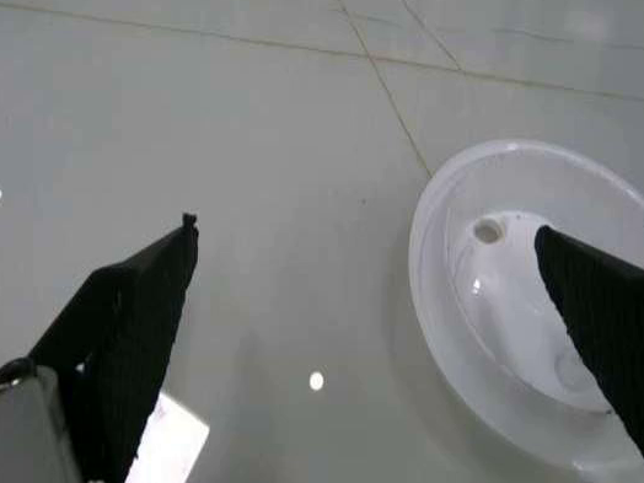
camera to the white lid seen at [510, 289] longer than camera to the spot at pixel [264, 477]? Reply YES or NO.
YES
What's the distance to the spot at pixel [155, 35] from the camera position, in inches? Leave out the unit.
9.0
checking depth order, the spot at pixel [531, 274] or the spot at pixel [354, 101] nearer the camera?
spot at pixel [531, 274]
